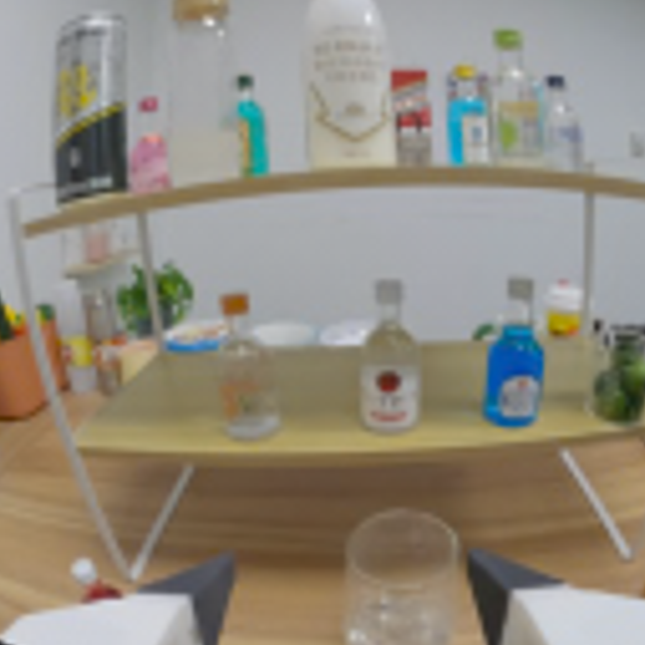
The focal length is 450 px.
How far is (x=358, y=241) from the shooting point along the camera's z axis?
2.05 m

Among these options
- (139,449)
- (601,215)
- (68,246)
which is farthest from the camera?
(601,215)

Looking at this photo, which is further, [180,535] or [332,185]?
[180,535]

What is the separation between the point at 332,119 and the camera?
0.23m

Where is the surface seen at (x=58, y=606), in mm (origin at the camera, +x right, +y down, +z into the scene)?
(-253, 261, 294)

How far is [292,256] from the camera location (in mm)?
2092

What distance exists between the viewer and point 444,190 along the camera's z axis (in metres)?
1.95

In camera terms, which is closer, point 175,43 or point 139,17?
point 175,43

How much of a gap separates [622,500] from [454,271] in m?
1.76

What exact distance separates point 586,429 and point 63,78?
43.1 cm

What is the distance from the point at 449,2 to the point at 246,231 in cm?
153.9

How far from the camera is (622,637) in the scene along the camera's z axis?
0.169ft

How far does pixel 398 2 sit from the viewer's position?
169.3 centimetres

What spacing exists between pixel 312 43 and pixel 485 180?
128 mm

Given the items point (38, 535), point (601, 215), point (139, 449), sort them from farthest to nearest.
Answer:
point (601, 215)
point (38, 535)
point (139, 449)

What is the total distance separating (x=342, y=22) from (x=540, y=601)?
0.903 feet

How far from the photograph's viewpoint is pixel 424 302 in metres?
2.11

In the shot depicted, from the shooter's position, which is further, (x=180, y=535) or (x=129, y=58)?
(x=129, y=58)

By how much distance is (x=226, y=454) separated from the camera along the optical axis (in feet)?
0.92

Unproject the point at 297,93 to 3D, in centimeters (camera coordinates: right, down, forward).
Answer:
(-12.6, -106.5, 186.9)

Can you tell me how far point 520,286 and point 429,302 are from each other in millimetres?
1885

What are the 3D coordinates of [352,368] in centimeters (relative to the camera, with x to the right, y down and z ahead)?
(2.8, 4.2, 40.2)

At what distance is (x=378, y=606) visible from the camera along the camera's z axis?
0.646 feet
